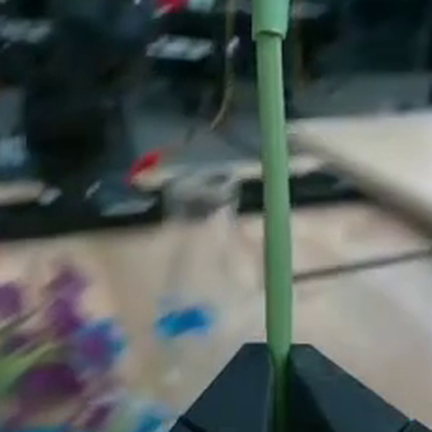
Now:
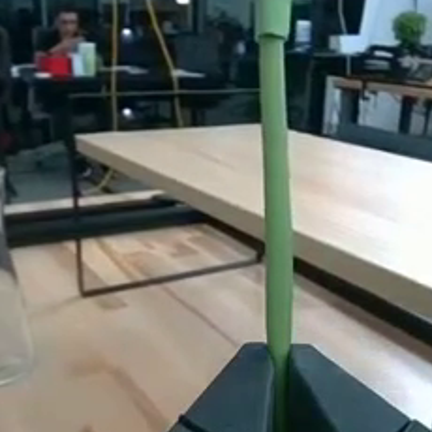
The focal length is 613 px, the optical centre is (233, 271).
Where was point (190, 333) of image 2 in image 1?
[386, 336]
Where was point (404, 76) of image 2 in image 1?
out of view
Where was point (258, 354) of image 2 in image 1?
on the gripper
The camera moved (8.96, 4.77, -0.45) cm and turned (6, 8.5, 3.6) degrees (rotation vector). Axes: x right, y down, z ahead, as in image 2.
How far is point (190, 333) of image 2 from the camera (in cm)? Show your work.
In image 1: (386, 336)
Lens distortion: small
Without the rotation = (386, 336) rotated by (-6, -8.5, -3.6) degrees = (300, 393)
Disparity in x = 300 - 190 = 110 px
Pixels from centre = 300 - 233 = 67 px
Depth = (focal length * move right - pixels from centre * move ahead) / disparity = (613 * 8.96 - 67 * (-0.45)) / 110 = (5492.48 - (-30.15)) / 110 = 5522.63 / 110 = 50.2 cm
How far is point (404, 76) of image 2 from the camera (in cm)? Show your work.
In image 1: out of view, so can't triangulate
Depth by eye: about 351.7 cm
